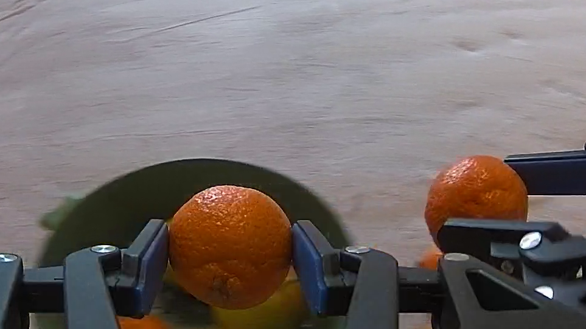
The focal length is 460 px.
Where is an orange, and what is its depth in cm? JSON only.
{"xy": [230, 250], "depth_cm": 14.4}
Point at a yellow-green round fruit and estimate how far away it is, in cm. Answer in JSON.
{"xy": [267, 327], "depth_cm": 24.8}
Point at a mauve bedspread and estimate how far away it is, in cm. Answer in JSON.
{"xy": [345, 44], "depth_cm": 59.2}
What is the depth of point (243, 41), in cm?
62.1
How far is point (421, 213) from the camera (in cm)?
36.1
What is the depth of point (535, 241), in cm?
11.4
